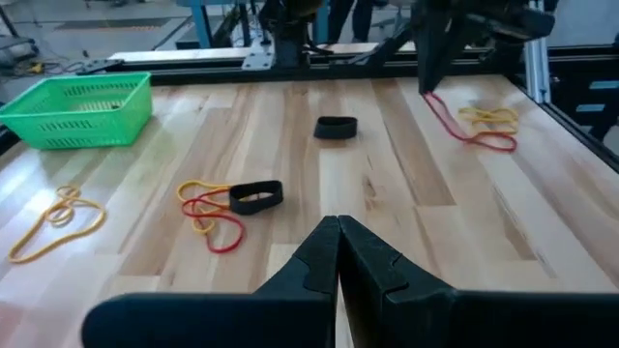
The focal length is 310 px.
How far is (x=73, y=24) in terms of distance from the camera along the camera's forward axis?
13.434 feet

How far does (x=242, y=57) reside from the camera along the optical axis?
23.20 inches

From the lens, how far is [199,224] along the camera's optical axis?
0.973 ft

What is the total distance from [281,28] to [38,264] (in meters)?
0.424

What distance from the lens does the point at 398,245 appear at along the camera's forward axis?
0.271 m

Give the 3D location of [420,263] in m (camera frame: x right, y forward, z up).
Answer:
(0.089, 0.256, -0.071)

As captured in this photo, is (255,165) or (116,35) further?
(116,35)

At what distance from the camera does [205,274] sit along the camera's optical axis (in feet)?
0.839

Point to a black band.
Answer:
(256,196)

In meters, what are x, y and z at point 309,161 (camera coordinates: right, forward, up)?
(-0.002, 0.366, 0.017)

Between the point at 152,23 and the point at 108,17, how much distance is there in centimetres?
83.6

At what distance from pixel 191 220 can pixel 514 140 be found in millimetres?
382

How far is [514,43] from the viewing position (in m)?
0.336

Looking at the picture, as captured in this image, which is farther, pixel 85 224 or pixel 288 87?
pixel 288 87

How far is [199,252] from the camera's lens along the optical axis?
0.893 feet

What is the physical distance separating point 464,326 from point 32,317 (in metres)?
0.312

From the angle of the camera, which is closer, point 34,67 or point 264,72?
point 264,72

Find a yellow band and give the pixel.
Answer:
[488,116]

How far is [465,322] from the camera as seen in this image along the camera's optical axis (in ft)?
0.117
